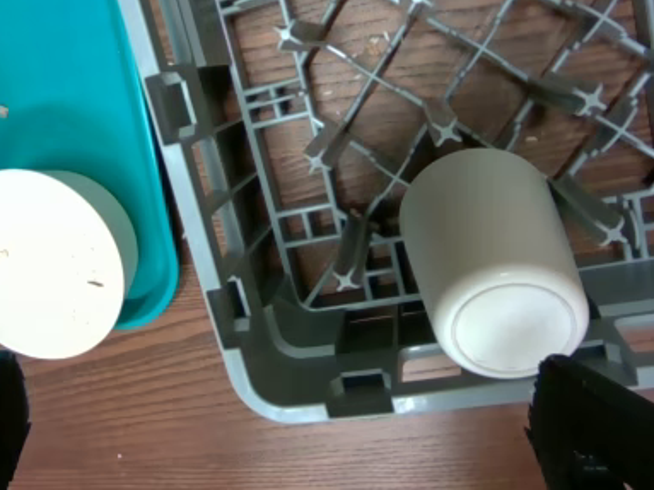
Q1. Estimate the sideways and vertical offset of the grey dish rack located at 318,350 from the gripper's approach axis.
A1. 2.0 centimetres to the right, then 12.6 centimetres down

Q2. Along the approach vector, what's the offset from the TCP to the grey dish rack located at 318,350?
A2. about 15.1 centimetres

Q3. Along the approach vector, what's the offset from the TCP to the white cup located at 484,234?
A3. about 11.4 centimetres

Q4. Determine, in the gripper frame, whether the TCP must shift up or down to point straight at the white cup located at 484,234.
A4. down

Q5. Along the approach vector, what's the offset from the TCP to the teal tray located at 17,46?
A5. about 27.4 centimetres

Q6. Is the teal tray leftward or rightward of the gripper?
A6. left

